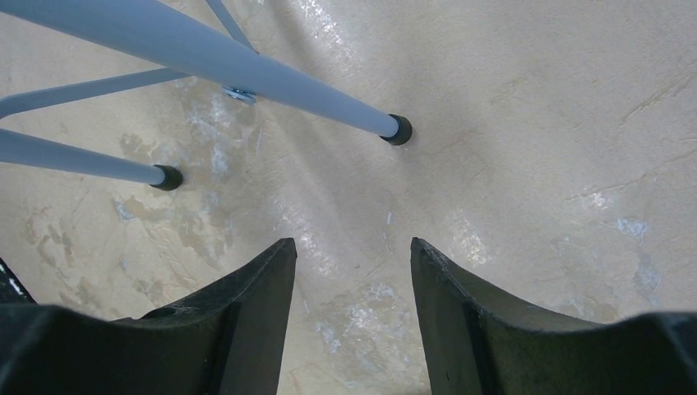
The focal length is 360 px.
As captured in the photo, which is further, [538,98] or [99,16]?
[538,98]

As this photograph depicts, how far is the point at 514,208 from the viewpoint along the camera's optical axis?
9.73 inches

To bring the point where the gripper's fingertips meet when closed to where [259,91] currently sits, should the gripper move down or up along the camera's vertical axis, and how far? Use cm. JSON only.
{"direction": "up", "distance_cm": 6.1}

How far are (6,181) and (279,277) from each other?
0.355 m

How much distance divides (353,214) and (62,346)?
0.234 metres

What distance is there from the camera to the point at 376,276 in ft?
0.895

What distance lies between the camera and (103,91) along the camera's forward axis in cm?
28.7

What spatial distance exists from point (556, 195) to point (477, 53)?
0.109m

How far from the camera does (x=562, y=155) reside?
0.236 m

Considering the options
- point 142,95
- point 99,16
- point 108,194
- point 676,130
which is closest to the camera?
point 99,16

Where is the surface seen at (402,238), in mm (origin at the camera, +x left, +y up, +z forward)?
(-35, -26, 265)

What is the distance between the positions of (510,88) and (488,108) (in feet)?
0.060

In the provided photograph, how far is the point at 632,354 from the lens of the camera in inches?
1.39

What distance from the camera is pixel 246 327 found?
0.275 ft

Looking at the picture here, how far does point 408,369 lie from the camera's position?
0.922 feet

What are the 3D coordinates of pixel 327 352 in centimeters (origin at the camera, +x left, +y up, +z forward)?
(2.3, -12.3, 29.1)

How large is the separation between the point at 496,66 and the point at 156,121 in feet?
0.846

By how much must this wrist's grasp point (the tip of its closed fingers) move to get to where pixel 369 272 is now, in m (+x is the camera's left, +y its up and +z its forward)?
(-0.013, -0.028, 0.125)

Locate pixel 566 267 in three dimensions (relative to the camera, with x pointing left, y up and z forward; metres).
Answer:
(-0.148, -0.045, 0.248)

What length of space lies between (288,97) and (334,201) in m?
0.149

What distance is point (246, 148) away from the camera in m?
0.274

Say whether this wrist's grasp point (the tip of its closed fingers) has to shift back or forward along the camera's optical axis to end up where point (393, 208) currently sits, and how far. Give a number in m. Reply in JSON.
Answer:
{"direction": "forward", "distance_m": 0.114}

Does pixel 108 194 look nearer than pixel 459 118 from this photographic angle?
No

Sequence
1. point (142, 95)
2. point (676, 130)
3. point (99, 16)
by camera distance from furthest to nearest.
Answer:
point (142, 95)
point (676, 130)
point (99, 16)

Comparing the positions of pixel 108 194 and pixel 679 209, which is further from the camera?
pixel 108 194

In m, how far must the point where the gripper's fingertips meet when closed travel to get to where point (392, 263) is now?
0.126

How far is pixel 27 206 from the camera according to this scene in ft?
1.047
